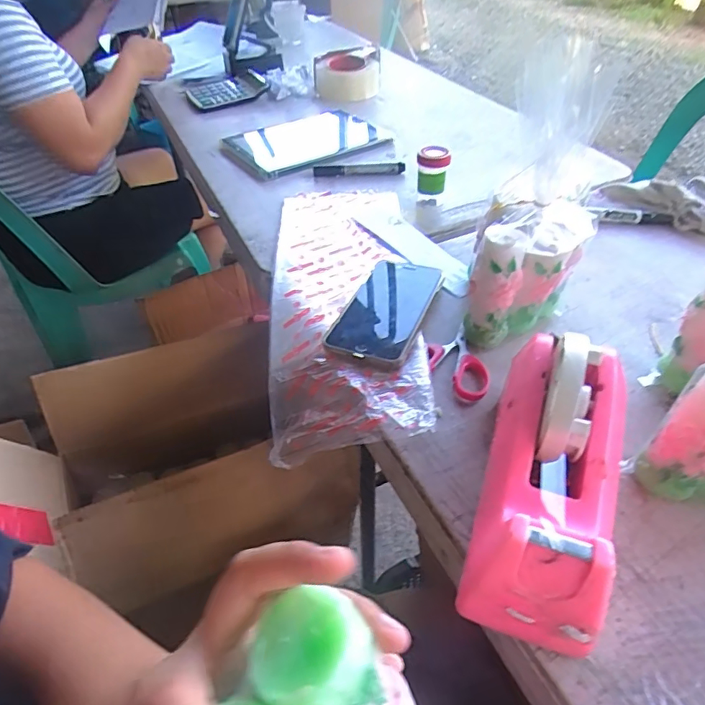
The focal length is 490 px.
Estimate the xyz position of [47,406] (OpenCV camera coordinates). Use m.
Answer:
(-0.411, 0.072, 0.664)

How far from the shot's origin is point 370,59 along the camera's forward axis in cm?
104.5

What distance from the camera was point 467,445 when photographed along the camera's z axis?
15.44 inches

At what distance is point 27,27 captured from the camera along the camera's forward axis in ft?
2.46

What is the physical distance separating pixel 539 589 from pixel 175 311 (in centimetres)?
99.0

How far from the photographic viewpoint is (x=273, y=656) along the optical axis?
0.540 ft

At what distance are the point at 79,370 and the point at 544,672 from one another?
62.3 centimetres

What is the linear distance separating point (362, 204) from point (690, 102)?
949mm

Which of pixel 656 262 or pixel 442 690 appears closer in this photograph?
pixel 442 690

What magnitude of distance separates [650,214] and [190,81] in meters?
0.90

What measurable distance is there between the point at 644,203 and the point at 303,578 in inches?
26.53

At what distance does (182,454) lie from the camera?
796mm

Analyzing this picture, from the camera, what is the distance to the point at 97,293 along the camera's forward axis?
40.99 inches

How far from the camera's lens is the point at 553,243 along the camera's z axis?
41.4 centimetres

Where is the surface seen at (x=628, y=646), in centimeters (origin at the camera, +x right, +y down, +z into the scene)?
(16.2, 17.3, 29.0)

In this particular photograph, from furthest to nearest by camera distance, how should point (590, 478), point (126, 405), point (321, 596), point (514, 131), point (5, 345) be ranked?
point (5, 345)
point (514, 131)
point (126, 405)
point (590, 478)
point (321, 596)

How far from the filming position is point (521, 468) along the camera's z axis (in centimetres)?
30.1

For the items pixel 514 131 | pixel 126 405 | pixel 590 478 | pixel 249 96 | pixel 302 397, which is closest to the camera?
pixel 590 478

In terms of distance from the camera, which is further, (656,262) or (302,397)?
(656,262)

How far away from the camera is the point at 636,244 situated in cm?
60.7

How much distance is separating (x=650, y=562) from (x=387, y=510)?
2.769ft

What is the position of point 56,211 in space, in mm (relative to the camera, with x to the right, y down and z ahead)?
(-581, -276, 967)

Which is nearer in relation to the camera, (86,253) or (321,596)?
(321,596)
